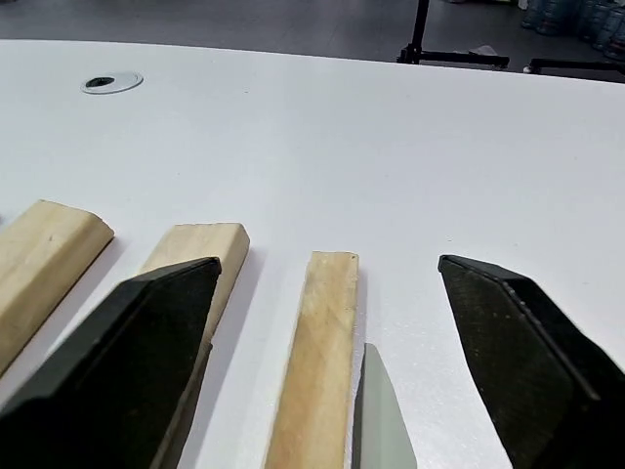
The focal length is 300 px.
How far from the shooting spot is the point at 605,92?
0.313 m

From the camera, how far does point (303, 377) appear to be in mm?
104

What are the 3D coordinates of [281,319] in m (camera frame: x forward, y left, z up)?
(0.139, 0.019, -0.033)

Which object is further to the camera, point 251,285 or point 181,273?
point 251,285

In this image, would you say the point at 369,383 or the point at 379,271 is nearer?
the point at 369,383

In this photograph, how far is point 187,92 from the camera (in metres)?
0.297

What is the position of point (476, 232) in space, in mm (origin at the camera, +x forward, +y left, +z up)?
(177, -91, 10)

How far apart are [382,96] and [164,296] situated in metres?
0.295

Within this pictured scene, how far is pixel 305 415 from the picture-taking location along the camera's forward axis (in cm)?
9.7

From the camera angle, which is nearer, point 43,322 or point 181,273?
point 181,273

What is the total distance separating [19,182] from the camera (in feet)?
0.662

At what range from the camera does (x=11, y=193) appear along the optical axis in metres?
0.194

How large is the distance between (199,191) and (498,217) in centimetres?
19.3

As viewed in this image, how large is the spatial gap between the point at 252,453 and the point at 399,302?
0.088 m

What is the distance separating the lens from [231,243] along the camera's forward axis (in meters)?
0.145

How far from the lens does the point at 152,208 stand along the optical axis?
0.612 ft

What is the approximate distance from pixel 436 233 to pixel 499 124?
15.8 centimetres

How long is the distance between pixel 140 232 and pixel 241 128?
128 mm

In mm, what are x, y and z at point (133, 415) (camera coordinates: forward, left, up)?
(62, 40, -35)

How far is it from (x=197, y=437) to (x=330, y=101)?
28.4 centimetres

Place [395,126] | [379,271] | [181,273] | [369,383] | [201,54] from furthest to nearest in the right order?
1. [201,54]
2. [395,126]
3. [379,271]
4. [369,383]
5. [181,273]

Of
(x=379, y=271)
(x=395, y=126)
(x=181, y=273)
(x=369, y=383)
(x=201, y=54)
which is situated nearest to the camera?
(x=181, y=273)

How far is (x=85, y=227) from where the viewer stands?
5.74 inches
